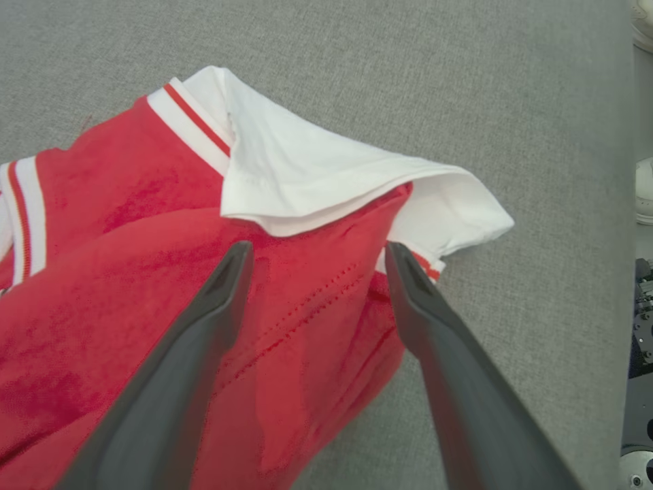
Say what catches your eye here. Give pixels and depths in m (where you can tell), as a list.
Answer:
- white sleeve (310, 177): 0.131 m
- red cloth (146, 225)

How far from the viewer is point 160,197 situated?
0.136 m

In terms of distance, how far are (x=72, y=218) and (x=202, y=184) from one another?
55 mm

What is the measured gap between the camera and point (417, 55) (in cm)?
18.8

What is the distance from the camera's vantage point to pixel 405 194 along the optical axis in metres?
0.134

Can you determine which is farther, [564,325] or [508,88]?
[508,88]

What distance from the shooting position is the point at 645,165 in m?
0.523

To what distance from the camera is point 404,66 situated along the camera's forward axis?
0.606 feet

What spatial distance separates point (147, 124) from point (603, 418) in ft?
0.775

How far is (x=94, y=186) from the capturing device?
13.4 centimetres

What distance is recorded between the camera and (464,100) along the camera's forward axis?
18.3cm

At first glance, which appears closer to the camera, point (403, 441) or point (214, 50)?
point (403, 441)

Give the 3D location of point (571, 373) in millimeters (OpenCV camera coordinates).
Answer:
(107, 56, 148)

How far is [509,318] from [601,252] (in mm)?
67

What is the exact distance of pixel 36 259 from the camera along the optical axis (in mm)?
125

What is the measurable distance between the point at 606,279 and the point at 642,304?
0.849 feet

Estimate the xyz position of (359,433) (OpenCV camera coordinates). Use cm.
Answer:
(1.3, 7.4, 13.2)

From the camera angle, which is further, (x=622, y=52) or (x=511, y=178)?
(x=622, y=52)
